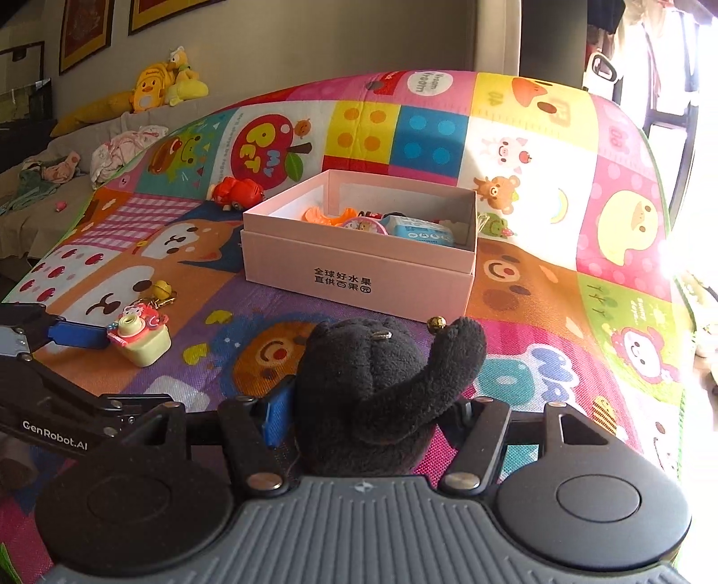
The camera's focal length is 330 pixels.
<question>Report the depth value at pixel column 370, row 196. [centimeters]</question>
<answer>41.9 cm</answer>
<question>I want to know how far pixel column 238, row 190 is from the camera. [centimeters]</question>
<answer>44.0 cm</answer>
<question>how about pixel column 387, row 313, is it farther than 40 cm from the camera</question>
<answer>Nope</answer>
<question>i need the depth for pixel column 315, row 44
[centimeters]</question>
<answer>103.3 cm</answer>
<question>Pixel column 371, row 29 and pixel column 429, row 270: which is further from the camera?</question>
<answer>Pixel column 371, row 29</answer>
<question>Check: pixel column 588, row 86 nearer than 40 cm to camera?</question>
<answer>Nope</answer>
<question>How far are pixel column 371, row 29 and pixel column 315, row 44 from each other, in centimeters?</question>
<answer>23.3 cm</answer>
